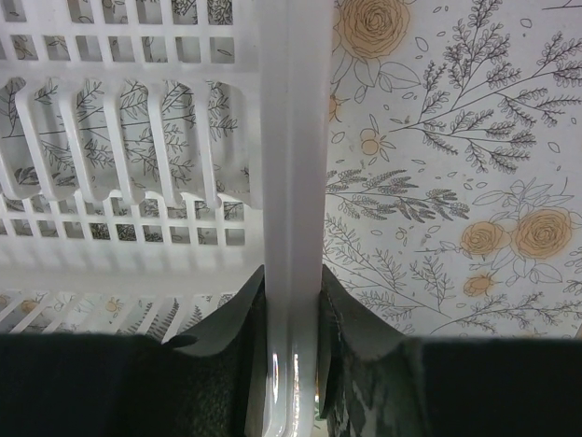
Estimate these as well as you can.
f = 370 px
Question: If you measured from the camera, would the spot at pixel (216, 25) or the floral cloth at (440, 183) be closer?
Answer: The spot at pixel (216, 25).

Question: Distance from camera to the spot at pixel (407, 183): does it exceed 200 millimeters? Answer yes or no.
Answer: Yes.

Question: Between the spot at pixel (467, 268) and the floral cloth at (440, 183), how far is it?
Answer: 71 millimeters.

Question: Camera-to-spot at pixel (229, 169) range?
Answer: 247 millimeters.

